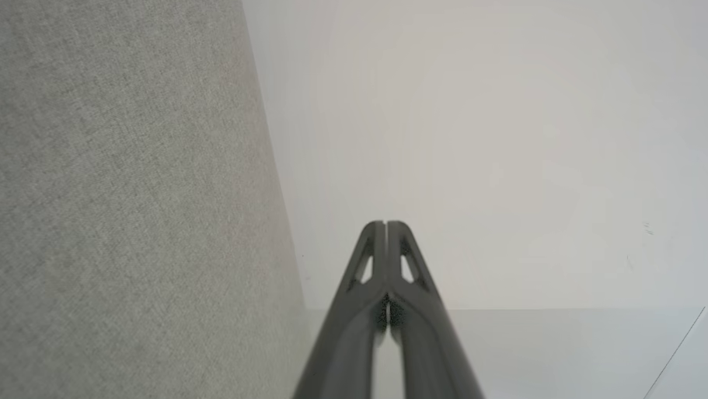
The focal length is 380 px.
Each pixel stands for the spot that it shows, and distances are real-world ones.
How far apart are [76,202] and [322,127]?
45.0 centimetres

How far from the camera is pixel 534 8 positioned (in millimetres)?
437

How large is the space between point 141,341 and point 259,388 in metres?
0.190

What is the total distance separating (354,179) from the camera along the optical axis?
2.122 feet

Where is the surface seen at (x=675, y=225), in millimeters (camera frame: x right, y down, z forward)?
(529, 45, 570)

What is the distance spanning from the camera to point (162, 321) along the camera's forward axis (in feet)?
0.752

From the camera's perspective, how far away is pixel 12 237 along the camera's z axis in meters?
0.145

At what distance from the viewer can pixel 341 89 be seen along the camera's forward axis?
55.8 centimetres

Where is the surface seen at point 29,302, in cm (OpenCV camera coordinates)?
(-12.1, 3.9, 15.3)

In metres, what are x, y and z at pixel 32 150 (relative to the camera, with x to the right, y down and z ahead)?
(-0.121, -0.019, 0.150)

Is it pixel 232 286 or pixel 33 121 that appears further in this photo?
pixel 232 286

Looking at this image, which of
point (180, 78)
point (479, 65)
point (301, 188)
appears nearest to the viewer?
point (180, 78)

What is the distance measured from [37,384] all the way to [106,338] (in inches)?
1.31

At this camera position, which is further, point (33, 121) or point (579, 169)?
point (579, 169)

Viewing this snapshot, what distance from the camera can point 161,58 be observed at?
22.2 centimetres

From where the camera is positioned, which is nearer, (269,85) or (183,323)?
(183,323)

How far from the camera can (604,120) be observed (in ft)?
1.622

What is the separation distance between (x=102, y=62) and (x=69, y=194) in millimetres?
63

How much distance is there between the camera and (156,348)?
0.226m

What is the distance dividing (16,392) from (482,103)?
53.2 centimetres

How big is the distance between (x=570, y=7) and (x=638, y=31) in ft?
0.293

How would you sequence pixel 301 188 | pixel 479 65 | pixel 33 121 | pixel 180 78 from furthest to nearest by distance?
1. pixel 301 188
2. pixel 479 65
3. pixel 180 78
4. pixel 33 121

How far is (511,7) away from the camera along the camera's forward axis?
1.456 ft
